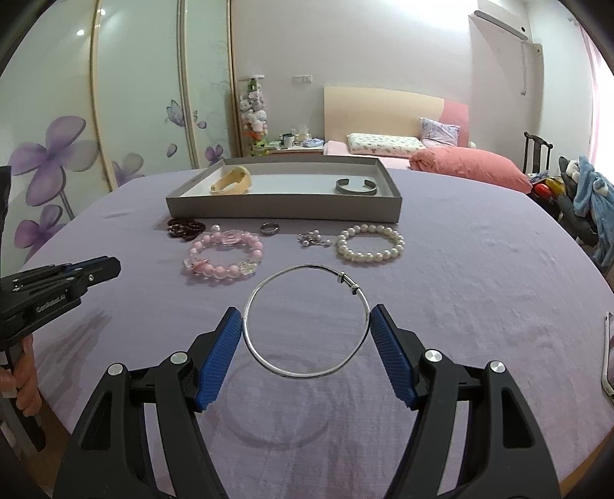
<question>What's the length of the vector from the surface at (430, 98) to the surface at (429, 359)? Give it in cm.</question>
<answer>246.7 cm</answer>
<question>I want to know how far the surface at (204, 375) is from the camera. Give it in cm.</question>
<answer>6.5 cm</answer>
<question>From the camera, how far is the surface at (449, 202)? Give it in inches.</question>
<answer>13.2 in</answer>
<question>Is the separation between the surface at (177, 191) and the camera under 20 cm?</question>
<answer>no</answer>
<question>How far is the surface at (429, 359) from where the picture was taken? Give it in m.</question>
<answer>0.067 m</answer>
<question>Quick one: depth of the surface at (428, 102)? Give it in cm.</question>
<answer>171.5 cm</answer>
